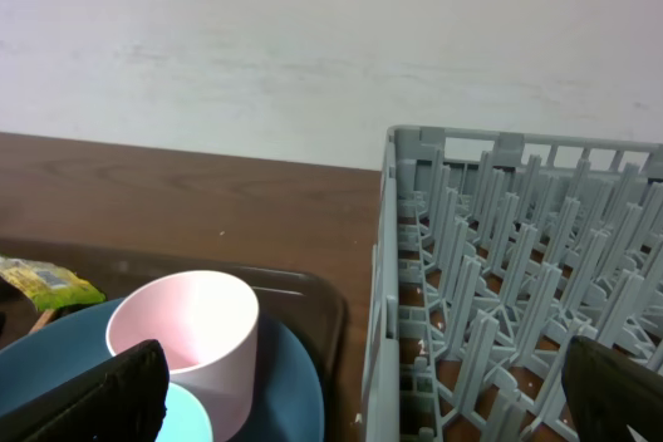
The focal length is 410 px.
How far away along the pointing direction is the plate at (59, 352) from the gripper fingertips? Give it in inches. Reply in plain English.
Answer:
Along the gripper's pointing direction, the plate at (59, 352) lies ahead of the fingertips by 4.8 in.
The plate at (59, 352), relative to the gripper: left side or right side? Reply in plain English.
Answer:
The plate at (59, 352) lies to the gripper's left.
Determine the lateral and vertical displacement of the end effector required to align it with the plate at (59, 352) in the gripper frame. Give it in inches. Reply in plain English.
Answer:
The alignment correction needed for the plate at (59, 352) in the gripper's frame is 7.3 in to the left and 4.1 in down.
